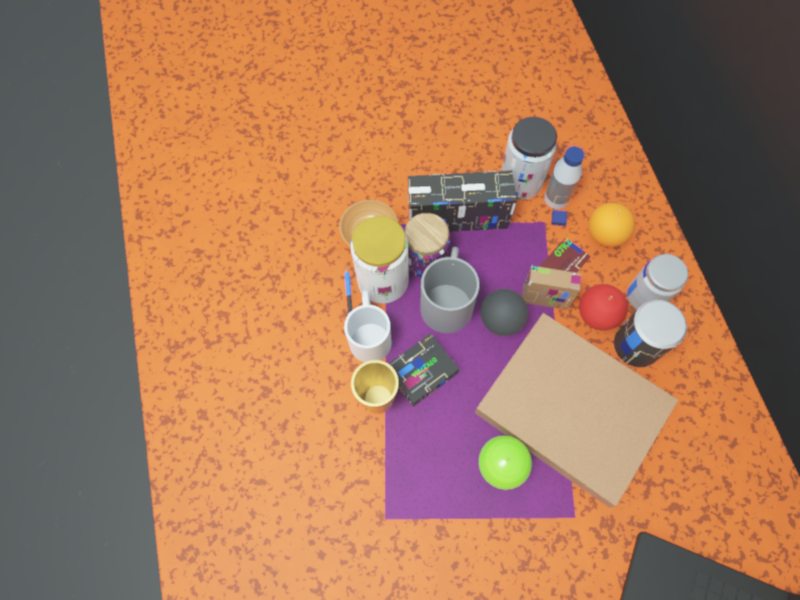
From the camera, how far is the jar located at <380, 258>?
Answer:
891 mm.
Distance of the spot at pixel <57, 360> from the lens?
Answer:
1700 mm.
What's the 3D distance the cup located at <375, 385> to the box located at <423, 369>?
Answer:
79 mm.
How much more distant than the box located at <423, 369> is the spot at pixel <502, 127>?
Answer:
198 mm.
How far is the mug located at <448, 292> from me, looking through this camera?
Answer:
1031 mm.
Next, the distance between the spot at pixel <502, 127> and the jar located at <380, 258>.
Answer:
429 mm.
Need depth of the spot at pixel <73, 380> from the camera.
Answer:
1679 mm.
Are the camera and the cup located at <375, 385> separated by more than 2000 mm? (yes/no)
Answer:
No.
